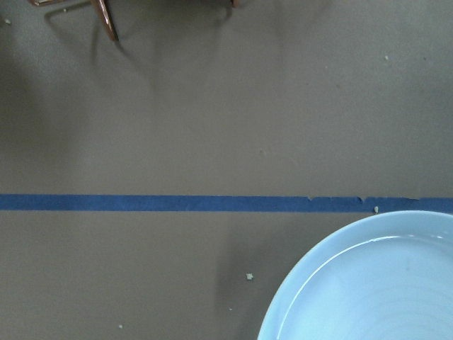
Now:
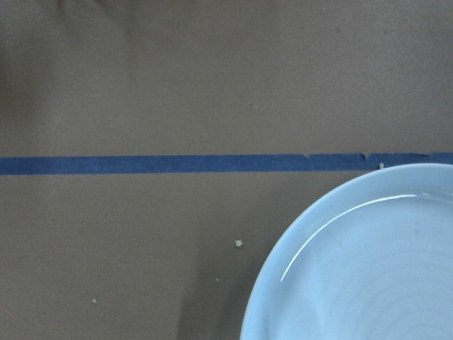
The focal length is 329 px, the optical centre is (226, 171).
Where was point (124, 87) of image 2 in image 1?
[149, 133]
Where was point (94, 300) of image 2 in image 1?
[120, 326]
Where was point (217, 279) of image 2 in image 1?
[230, 309]
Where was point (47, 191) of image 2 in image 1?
[79, 226]
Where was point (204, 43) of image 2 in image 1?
[220, 95]
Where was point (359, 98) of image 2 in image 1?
[357, 147]
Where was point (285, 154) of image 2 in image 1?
[291, 196]
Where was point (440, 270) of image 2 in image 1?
[428, 304]
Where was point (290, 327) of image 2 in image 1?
out of view
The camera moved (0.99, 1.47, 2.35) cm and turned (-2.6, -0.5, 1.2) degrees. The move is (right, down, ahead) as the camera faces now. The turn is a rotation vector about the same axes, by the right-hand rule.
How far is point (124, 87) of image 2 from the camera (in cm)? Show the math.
In image 1: (149, 133)
Lens distortion: small
Corrected for the turn = (149, 133) rotated by (2.6, 0.5, -1.2) degrees = (151, 119)
Shift in y = 119 − 87 = 32 px
Pixels from centre = 119 − 171 = -52 px
Depth = (focal length × move down − pixels from centre × move ahead) ÷ shift = (329 × 1.47 − (-52) × 2.35) ÷ 32 = (483.63 − (-122.2)) ÷ 32 = 605.83 ÷ 32 = 18.9 cm
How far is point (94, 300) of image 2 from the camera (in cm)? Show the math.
In image 1: (120, 326)
Lens distortion: small
Corrected for the turn = (120, 326) rotated by (2.6, 0.5, -1.2) degrees = (128, 310)
Shift in x = 128 − 94 = 34 px
Pixels from centre = 128 − 226 = -98 px
Depth = (focal length × move right − pixels from centre × move ahead) ÷ shift = (329 × 0.99 − (-98) × 2.35) ÷ 34 = (325.71 − (-230.3)) ÷ 34 = 556.01 ÷ 34 = 16.4 cm
